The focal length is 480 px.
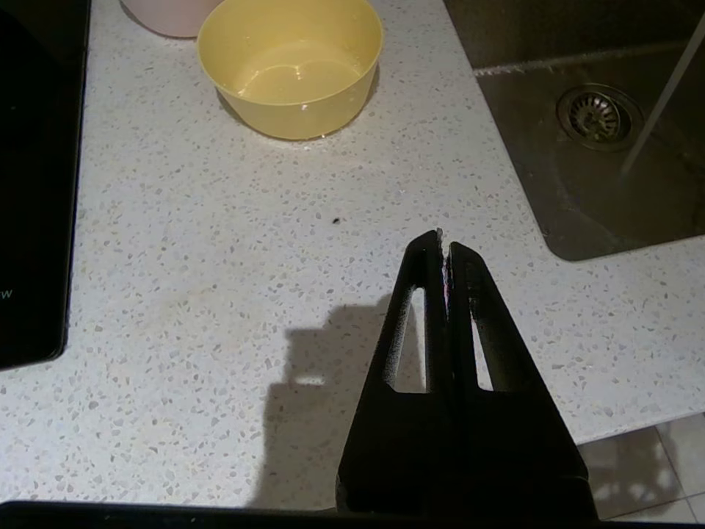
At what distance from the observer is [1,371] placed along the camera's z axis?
27.3cm

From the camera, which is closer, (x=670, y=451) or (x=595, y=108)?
(x=595, y=108)

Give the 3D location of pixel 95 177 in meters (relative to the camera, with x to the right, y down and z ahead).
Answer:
(-0.165, -0.056, 0.322)

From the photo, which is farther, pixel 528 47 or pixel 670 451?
pixel 670 451

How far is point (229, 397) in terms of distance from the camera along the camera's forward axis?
0.851 ft

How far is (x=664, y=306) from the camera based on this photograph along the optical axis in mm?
269

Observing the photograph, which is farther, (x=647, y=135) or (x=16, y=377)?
(x=647, y=135)

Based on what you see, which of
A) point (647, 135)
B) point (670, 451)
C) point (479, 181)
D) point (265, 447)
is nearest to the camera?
point (265, 447)

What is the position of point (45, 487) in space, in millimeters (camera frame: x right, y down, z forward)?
(-152, 111, 247)

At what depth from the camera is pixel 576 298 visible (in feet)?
0.899

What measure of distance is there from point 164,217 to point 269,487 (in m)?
0.173

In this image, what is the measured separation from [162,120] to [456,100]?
0.676 ft

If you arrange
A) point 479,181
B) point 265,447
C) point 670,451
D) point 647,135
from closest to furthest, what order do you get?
point 265,447 → point 479,181 → point 647,135 → point 670,451

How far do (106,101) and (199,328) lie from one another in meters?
0.187

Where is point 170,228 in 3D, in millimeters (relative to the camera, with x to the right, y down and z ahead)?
(-111, -22, 305)

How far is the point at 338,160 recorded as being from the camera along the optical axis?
0.321 metres

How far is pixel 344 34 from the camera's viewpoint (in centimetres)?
34.2

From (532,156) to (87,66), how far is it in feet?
1.535

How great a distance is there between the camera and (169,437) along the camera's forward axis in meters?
0.253

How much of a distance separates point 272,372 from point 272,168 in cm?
13.5

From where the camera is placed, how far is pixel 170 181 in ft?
1.047

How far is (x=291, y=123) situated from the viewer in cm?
31.0

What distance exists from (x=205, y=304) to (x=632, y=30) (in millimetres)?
672
